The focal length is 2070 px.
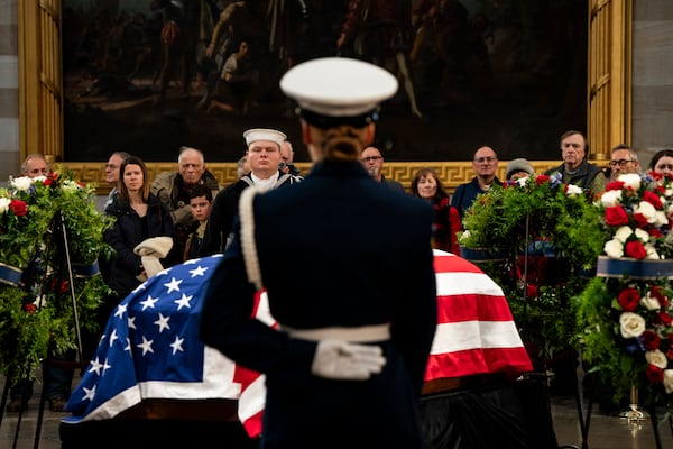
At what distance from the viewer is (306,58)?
23.0m

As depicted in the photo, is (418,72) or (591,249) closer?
(591,249)

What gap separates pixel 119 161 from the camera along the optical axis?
1828 centimetres

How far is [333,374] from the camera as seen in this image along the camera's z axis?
5.05 meters

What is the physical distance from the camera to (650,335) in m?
10.3

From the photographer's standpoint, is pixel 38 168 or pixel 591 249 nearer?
pixel 591 249

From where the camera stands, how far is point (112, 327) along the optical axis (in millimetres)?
11686

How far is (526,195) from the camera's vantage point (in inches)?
487

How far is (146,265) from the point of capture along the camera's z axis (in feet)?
45.2

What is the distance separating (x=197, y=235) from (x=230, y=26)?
7352mm

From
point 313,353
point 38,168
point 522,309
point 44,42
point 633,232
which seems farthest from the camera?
point 44,42

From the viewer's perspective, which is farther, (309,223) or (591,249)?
(591,249)

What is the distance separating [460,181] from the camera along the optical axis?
22316mm

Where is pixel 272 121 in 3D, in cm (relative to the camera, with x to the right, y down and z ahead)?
(-72, -115, 2317)

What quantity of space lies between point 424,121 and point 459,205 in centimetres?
534

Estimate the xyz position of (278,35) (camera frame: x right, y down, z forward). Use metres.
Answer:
(-0.64, -2.10, 22.97)

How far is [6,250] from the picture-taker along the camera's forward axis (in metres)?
11.6

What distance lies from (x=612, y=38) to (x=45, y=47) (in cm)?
617

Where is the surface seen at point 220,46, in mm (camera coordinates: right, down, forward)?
(-1299, -1989, 23142)

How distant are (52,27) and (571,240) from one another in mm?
11668

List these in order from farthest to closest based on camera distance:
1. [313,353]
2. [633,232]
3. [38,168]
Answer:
[38,168] → [633,232] → [313,353]

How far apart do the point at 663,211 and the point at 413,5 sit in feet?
41.0

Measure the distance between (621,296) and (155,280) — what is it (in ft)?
9.36
